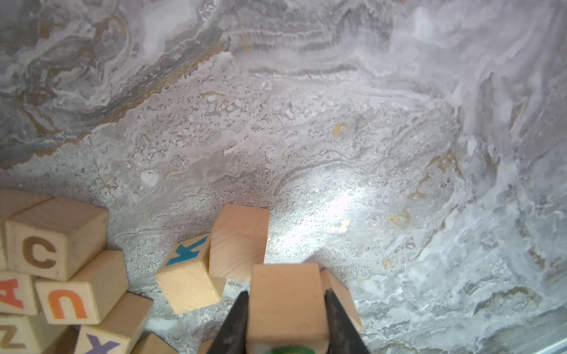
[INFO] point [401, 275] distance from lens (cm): 16.4
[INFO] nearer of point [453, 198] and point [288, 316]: point [288, 316]
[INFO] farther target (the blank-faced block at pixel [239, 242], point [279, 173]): point [279, 173]
